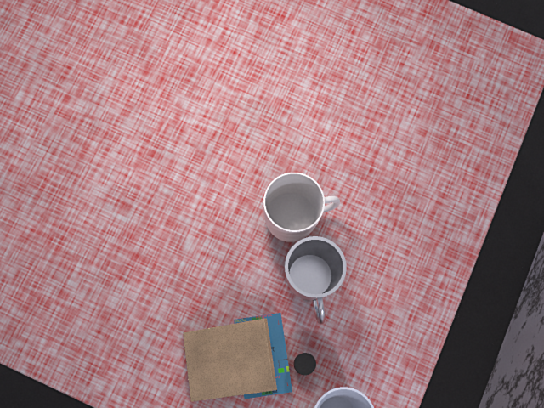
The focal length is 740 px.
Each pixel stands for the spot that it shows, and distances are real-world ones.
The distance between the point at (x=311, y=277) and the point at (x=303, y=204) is 12.1 cm.
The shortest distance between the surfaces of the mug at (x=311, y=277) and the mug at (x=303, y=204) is 1.2 cm.
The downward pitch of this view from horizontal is 77 deg.
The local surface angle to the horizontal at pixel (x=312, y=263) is 0 deg.
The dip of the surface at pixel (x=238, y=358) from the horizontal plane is 26 deg.
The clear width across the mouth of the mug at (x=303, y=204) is 8.7 cm.
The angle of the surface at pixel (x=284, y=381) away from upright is 90 deg.
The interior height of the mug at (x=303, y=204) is 10.8 cm.
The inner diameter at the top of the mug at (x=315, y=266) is 8.0 cm.
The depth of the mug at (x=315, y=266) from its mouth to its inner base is 10.8 cm.
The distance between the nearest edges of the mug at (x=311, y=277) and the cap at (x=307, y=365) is 5.2 cm.
